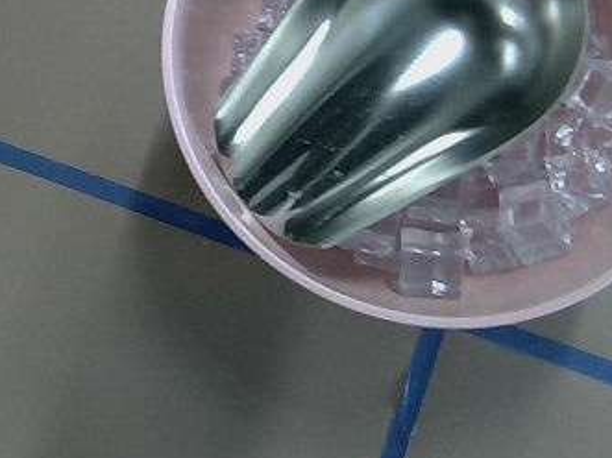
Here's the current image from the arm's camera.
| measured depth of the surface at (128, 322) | 38.8 cm |
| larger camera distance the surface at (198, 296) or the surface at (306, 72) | the surface at (198, 296) |
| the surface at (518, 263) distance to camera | 35.4 cm |
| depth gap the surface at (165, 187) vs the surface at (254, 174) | 6.0 cm |
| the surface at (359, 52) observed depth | 32.9 cm |
